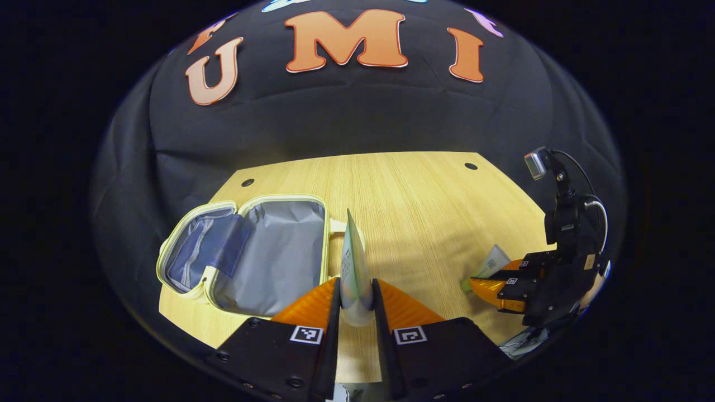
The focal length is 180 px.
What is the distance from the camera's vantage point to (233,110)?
456 millimetres

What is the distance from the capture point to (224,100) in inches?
16.03

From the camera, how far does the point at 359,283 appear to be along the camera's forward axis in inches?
4.28

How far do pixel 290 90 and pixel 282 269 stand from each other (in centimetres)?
58.3

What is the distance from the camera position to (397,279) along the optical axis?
11.63 inches

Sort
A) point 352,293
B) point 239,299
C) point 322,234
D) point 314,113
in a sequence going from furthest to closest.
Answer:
1. point 314,113
2. point 322,234
3. point 239,299
4. point 352,293

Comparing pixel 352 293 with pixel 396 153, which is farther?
pixel 396 153

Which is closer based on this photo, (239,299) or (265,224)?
(239,299)

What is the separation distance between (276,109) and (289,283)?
59.2 cm

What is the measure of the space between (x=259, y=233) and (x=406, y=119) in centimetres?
63.1

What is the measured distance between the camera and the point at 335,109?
52.1cm

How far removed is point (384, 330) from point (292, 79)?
653 mm

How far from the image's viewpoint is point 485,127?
56.9 centimetres

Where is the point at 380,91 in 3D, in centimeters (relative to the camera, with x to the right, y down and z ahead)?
(7.9, -42.1, 47.9)

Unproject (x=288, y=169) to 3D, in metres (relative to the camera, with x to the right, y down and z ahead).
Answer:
(-0.269, -0.157, 0.663)

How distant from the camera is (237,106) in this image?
1.463 ft

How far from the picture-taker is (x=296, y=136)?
1.942ft
